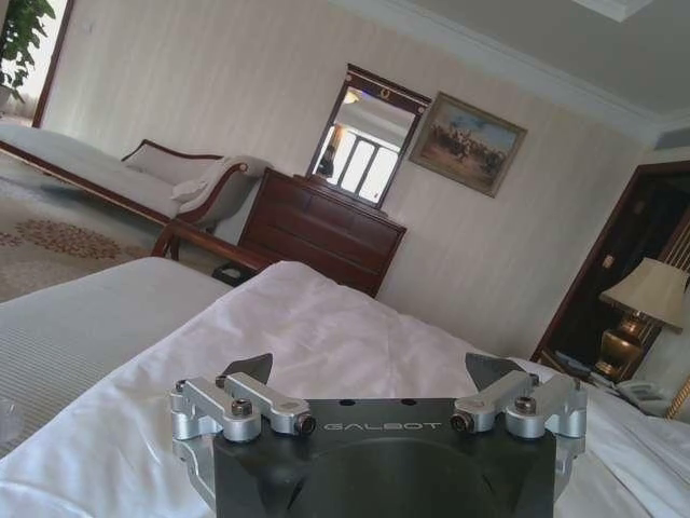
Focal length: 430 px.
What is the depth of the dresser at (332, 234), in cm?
333.9
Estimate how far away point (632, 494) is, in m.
1.070
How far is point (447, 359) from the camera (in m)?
1.428
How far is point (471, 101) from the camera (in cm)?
350.9
